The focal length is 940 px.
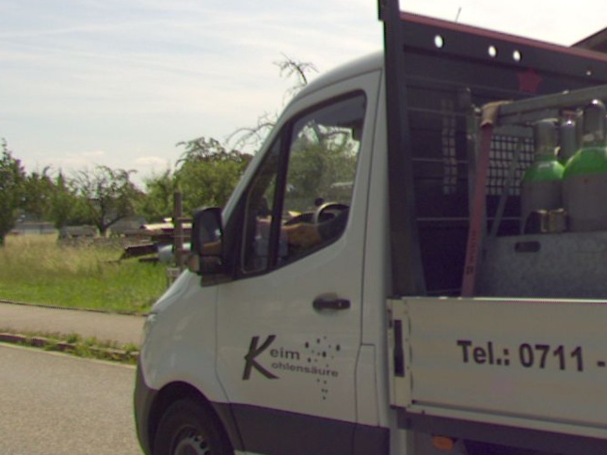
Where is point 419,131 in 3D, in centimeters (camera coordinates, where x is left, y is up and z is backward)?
(-45, 36, -357)

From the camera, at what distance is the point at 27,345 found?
13.8 meters

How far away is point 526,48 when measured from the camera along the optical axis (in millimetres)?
3146

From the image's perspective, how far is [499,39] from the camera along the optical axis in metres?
3.30

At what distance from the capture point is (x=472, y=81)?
3.33 meters

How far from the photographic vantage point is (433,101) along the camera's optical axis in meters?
3.55

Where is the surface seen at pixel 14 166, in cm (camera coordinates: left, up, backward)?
(1592, 340, -5848)

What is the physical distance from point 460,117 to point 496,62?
0.32m

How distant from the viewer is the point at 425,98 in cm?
353

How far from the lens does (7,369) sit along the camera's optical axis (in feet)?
39.0

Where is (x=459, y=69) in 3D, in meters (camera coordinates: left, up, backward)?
(-0.58, 0.57, -3.41)

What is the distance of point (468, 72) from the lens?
3371 millimetres

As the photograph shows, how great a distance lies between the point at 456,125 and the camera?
3.42 meters

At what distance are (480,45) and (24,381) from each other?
27.7 ft
